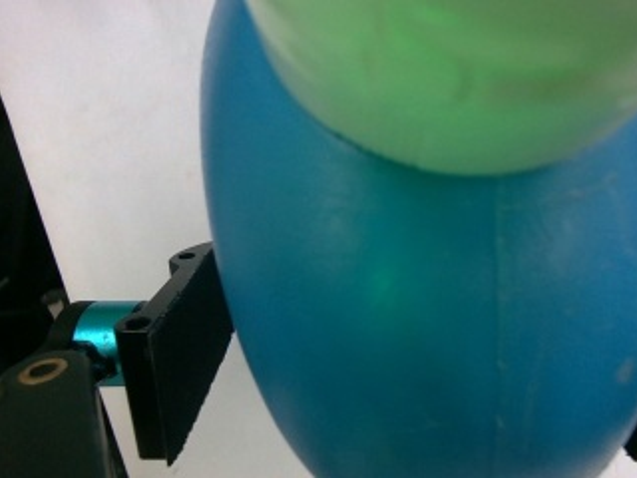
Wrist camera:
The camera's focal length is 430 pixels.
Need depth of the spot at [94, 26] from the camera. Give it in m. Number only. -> 0.253
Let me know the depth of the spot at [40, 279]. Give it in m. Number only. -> 0.396
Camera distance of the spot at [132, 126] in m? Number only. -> 0.235
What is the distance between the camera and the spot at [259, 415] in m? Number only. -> 0.194
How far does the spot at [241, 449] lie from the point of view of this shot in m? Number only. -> 0.191
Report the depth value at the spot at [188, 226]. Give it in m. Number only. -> 0.218
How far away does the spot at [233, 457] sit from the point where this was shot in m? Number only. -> 0.190
